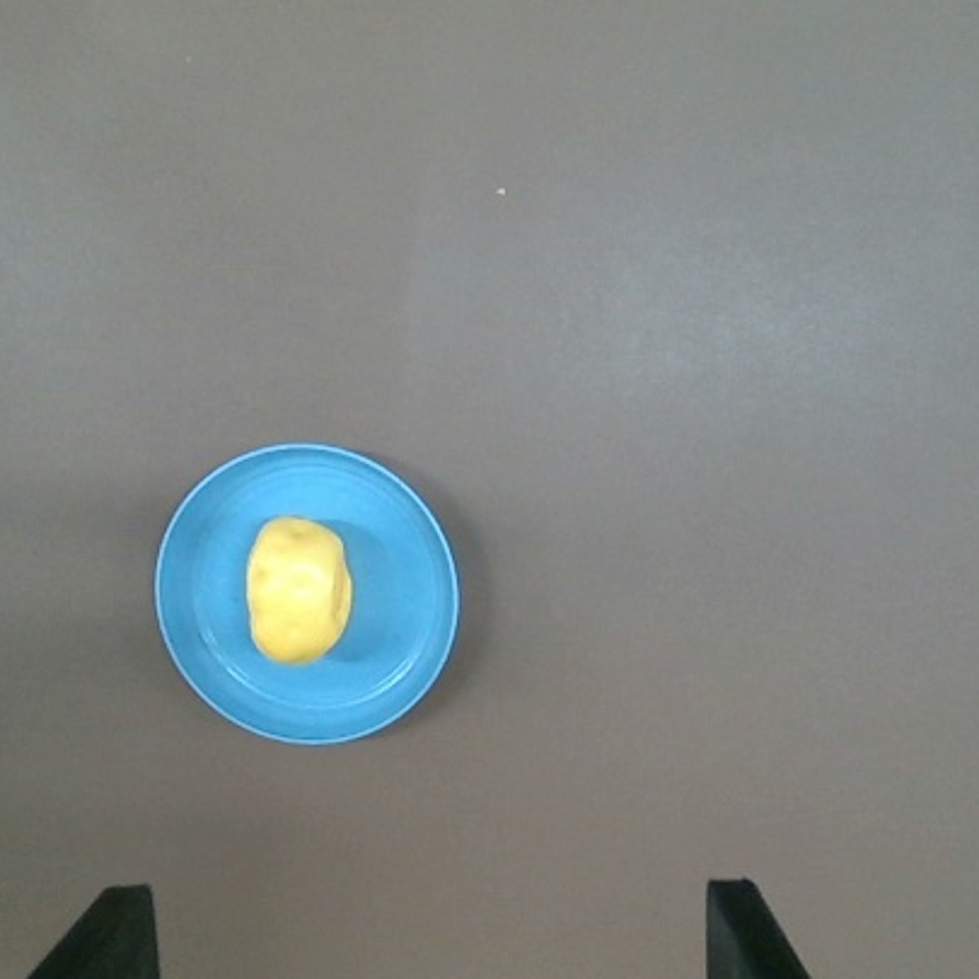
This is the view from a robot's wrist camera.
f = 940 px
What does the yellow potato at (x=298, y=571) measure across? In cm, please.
Approx. 6.3 cm
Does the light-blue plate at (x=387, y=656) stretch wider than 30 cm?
Nope
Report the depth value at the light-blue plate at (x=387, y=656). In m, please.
Approx. 0.619 m
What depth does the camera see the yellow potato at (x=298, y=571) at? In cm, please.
Approx. 56.1 cm
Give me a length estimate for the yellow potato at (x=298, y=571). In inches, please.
Approx. 3.5 in
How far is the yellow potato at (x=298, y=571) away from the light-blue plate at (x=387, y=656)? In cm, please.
Approx. 9.4 cm
